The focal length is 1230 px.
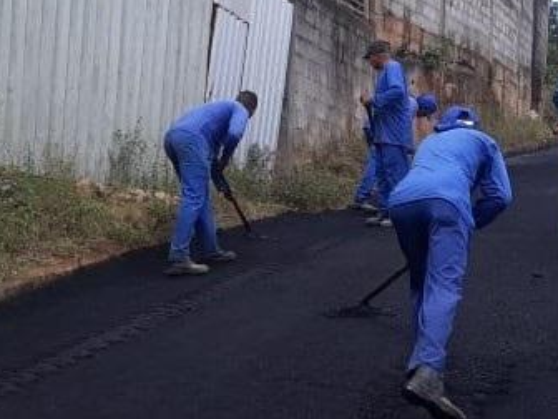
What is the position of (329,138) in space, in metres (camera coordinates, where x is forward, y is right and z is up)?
(14.99, 0.62, 0.86)

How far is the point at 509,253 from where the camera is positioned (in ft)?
30.5

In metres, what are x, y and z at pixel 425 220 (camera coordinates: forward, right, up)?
(5.18, 0.62, -0.05)

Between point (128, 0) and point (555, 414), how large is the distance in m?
6.37

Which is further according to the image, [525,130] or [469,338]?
[525,130]

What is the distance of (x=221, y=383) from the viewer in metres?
5.56

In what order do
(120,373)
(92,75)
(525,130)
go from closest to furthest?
(120,373) → (92,75) → (525,130)

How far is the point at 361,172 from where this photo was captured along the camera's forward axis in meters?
14.9

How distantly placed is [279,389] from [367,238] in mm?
4638

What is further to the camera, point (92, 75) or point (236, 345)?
point (92, 75)

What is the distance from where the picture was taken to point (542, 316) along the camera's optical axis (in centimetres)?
698

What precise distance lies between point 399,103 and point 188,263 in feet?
10.5

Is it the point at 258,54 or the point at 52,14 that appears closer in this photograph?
the point at 52,14

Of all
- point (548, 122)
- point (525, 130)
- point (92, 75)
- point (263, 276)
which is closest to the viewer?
point (263, 276)

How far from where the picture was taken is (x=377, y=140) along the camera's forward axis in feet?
35.6

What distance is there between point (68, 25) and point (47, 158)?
1069 mm

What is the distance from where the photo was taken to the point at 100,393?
540cm

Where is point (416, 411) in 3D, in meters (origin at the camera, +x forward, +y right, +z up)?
(5.14, 0.57, -0.85)

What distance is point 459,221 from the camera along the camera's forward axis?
202 inches

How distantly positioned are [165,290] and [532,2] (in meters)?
23.7

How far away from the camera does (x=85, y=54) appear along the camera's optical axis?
32.0ft

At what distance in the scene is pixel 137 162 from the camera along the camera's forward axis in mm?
10465

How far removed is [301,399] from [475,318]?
1.94m
